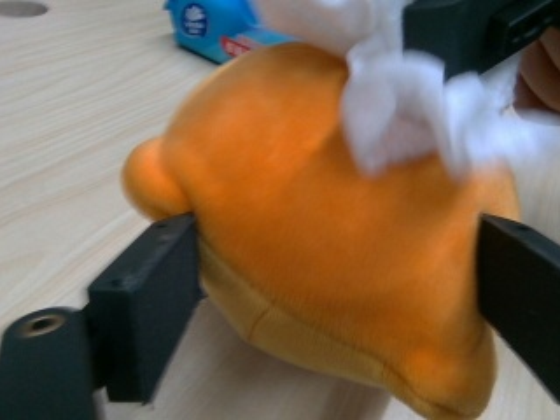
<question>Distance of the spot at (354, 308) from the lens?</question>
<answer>Around 9.5 centimetres.</answer>
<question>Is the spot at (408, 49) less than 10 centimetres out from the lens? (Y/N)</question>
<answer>Y</answer>
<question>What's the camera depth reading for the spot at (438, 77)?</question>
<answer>Its depth is about 8.2 centimetres.</answer>
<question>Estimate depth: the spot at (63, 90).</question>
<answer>28.6 centimetres, roughly.</answer>
